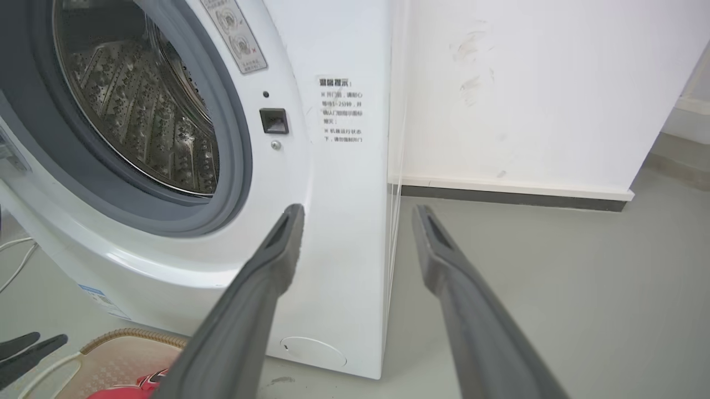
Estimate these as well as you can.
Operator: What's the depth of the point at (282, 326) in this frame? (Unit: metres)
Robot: Estimated at 0.42 m.
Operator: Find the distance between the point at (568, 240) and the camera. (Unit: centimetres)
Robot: It's roughly 73 cm from the lens.
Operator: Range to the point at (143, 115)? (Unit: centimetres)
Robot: Its depth is about 53 cm.
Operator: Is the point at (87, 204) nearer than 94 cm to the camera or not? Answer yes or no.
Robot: yes
